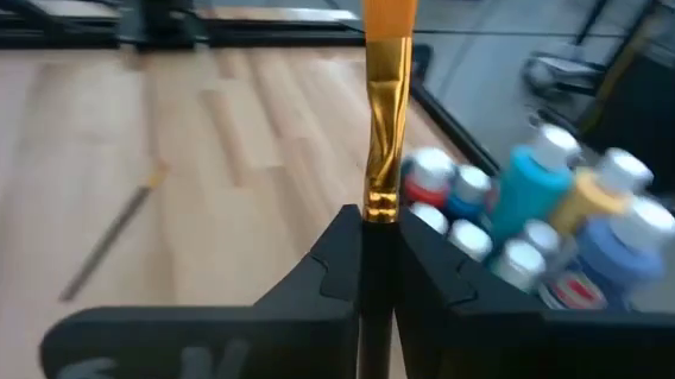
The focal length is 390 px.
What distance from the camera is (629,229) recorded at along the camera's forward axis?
0.770ft

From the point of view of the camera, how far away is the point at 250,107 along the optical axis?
52.9 centimetres

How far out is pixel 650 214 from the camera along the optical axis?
23.2 cm

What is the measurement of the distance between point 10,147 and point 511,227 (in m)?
0.50

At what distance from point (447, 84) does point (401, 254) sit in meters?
2.59

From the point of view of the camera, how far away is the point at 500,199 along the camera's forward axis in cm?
31.2

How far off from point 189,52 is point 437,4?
3.66 meters

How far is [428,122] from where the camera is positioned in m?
0.58

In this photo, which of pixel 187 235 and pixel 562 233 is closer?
pixel 562 233

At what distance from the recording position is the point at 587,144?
2.24 metres

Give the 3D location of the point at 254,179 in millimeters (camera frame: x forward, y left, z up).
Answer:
(431, 92, 11)

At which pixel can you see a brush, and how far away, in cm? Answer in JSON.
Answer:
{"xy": [386, 109], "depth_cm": 8.2}

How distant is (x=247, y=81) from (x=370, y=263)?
541 millimetres

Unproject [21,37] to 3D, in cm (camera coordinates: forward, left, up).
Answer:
(53.2, 43.6, 21.1)

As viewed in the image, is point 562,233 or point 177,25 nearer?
point 562,233

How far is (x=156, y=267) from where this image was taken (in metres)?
0.34

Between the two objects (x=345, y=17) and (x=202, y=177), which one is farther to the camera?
(x=345, y=17)

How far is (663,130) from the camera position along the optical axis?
6.218ft
